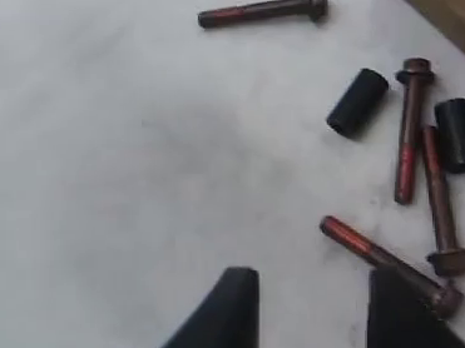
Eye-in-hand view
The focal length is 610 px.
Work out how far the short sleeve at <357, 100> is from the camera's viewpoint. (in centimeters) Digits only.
30.6
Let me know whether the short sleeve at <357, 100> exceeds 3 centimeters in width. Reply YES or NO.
NO
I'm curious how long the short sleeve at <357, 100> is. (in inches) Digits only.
1.4
